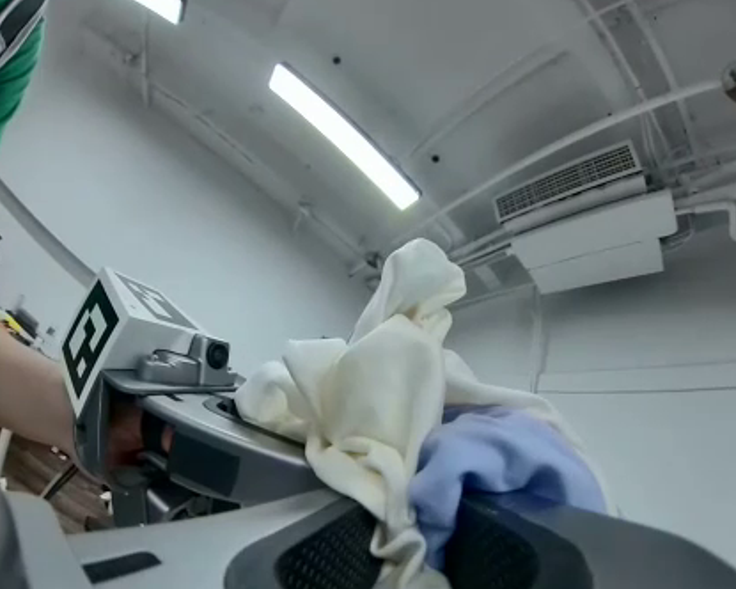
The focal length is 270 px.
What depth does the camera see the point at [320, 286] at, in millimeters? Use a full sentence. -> The point at [320, 286] lies at roughly 2891 mm from the camera.
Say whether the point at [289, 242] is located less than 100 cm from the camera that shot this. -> No
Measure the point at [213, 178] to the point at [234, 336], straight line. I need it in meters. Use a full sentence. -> The 3D distance between the point at [213, 178] and the point at [234, 336] comes to 1.594 m.
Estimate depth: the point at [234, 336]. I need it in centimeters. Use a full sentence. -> The range from the camera to the point at [234, 336] is 236.4 cm.
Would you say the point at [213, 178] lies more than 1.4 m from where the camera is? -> Yes
